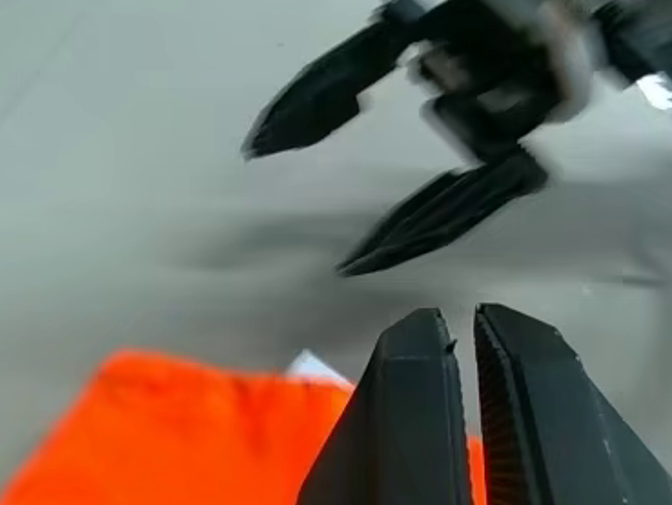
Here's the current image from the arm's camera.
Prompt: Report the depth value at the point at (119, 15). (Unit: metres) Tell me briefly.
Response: Estimated at 0.458 m.

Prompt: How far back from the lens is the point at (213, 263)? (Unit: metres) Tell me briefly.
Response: That's 0.272 m.

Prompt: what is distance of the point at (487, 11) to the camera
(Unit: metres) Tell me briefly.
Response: Looks like 0.232 m.

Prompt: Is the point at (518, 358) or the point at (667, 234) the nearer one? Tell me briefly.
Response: The point at (518, 358) is closer to the camera.

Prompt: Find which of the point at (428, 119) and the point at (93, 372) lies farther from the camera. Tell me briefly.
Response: The more distant is the point at (428, 119).

